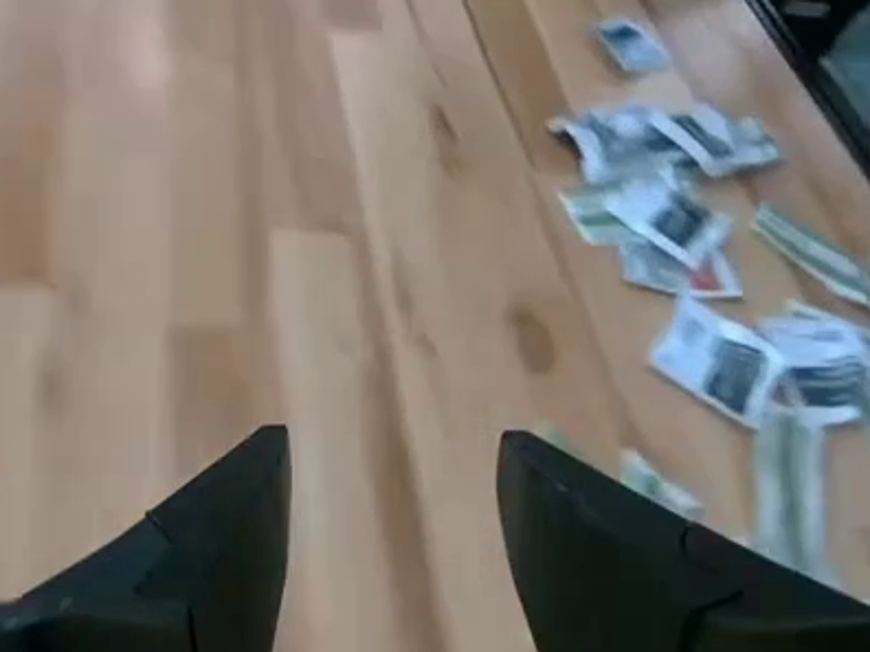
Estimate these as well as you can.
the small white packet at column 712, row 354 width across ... 5.2 cm
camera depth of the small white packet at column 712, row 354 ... 31.4 cm
